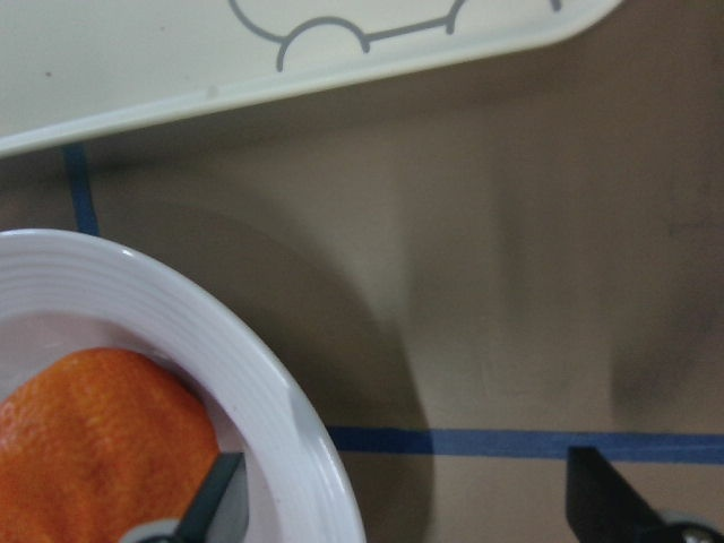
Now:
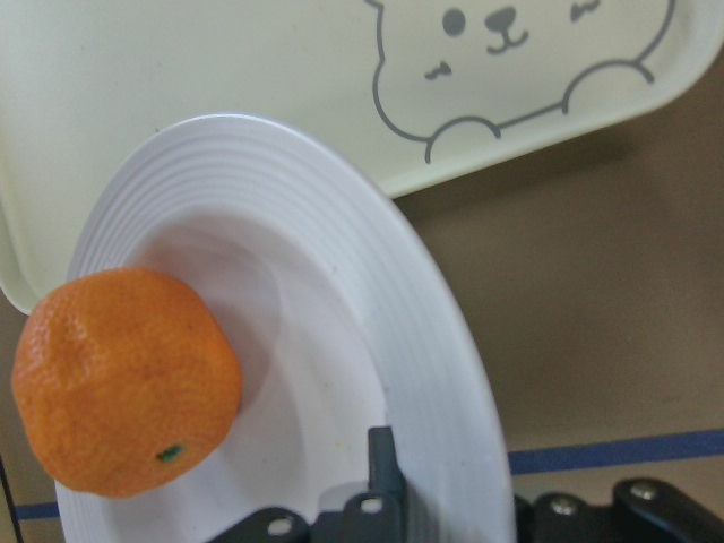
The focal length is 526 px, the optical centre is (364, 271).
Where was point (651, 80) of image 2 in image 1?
[556, 6]
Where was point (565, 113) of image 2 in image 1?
[449, 32]
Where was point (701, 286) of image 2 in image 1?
[571, 272]
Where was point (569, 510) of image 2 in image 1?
on the gripper
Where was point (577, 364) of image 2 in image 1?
[423, 341]
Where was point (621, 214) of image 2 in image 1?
[497, 172]
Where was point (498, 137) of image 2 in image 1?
[366, 50]
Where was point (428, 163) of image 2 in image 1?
[279, 71]
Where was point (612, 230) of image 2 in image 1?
[484, 189]
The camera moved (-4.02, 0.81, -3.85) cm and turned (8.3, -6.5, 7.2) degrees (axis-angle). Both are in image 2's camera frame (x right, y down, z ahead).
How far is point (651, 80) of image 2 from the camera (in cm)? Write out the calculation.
Match in image 1: (556, 6)
Lens distortion: small
With the camera's turn undone = (556, 6) rotated by (-8.3, 6.5, -7.2) degrees = (582, 62)
Disparity in x = 582 - 651 = -69 px
Pixels from centre = 582 - 364 = 218 px
Depth = (focal length * move right - pixels from centre * move ahead) / disparity = (526 * (-4.02) - 218 * (-3.85)) / (-69) = (-2114.52 - (-839.3)) / (-69) = -1275.22 / (-69) = 18.5 cm
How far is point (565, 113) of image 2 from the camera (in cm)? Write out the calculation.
Match in image 1: (449, 32)
Lens distortion: small
With the camera's turn undone = (449, 32) rotated by (-8.3, 6.5, -7.2) degrees = (480, 103)
Disparity in x = 480 - 565 = -85 px
Pixels from centre = 480 - 364 = 116 px
Depth = (focal length * move right - pixels from centre * move ahead) / disparity = (526 * (-4.02) - 116 * (-3.85)) / (-85) = (-2114.52 - (-446.6)) / (-85) = -1667.92 / (-85) = 19.6 cm
